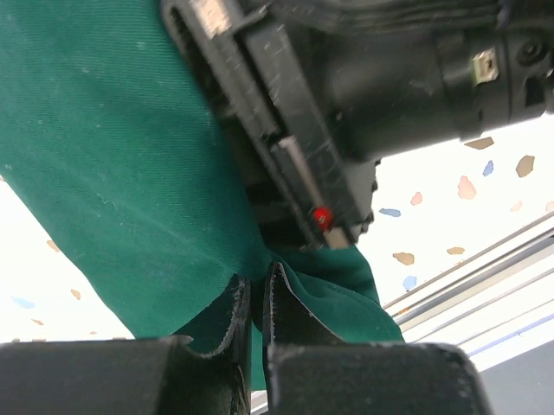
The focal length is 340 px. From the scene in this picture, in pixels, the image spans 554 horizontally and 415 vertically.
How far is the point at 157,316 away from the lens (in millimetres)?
192

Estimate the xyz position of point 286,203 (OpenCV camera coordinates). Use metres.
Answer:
(0.002, -0.002, 0.120)

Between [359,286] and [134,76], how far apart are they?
15.4 centimetres

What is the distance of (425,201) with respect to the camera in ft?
0.78

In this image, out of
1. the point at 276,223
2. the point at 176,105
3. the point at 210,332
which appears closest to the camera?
the point at 210,332

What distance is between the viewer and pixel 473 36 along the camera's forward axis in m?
0.08

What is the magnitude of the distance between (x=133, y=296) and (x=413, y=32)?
7.28 inches

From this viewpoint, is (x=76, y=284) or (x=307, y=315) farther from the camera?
(x=76, y=284)

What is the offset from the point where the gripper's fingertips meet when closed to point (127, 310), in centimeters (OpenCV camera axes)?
(-8.4, 3.5, 5.1)

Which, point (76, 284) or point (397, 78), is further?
point (76, 284)

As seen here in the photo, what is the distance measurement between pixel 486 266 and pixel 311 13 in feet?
0.84

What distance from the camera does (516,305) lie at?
0.924 ft

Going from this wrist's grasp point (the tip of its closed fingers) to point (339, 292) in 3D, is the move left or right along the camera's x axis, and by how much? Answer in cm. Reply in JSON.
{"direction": "right", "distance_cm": 3.7}

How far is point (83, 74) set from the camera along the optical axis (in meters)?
0.12

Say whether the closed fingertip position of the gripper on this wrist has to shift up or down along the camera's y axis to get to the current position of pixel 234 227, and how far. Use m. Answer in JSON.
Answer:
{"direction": "up", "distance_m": 0.018}

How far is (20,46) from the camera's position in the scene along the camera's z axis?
4.81 inches

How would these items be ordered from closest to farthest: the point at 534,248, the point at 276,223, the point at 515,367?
1. the point at 276,223
2. the point at 534,248
3. the point at 515,367

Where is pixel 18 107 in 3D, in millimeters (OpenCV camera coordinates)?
(-109, -43, 138)

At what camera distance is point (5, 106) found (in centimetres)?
14.0

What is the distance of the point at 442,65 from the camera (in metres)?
0.08

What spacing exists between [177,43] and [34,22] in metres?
0.06

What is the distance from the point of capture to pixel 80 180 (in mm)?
153

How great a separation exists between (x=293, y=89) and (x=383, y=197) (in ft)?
0.55

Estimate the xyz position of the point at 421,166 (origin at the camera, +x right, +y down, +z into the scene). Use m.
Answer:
(0.093, -0.029, 0.224)

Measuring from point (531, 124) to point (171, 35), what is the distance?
22.0 cm

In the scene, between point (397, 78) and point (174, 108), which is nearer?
point (397, 78)

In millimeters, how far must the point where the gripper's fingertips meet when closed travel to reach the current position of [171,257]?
50
